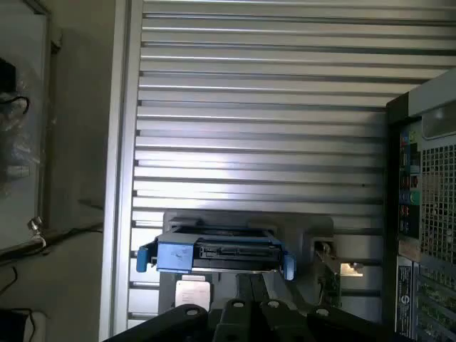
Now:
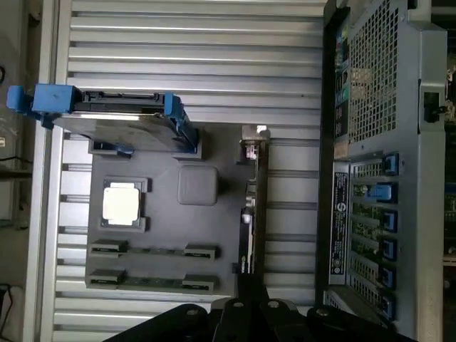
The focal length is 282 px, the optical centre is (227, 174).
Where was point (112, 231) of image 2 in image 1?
hidden
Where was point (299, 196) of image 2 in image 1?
[361, 283]
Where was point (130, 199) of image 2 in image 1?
[202, 291]
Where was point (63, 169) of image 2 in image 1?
[131, 256]
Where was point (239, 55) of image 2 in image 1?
[303, 145]
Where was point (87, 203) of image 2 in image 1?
[157, 290]
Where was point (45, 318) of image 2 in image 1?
out of view
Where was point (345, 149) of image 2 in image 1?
[416, 254]
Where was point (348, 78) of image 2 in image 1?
[419, 185]
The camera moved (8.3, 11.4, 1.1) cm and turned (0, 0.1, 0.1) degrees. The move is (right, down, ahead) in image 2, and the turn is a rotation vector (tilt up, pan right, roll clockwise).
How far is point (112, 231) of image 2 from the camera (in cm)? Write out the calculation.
Same point in image 1: hidden, so can't triangulate
Depth ≈ 34.0 cm
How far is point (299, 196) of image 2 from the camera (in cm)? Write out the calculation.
Same point in image 1: (361, 283)
Lens distortion: small
Without the rotation = (361, 283) rotated by (0, -0.1, -0.1) degrees = (361, 283)
Shift in y = 283 − 196 = 87 px
Pixels from centre = 283 − 174 = 109 px
Depth = (focal length × move down − pixels from centre × move ahead) / shift = (282 × 11.4 − 109 × 1.1) / 87 = (3214.8 − 119.9) / 87 = 3094.9 / 87 = 35.6 cm
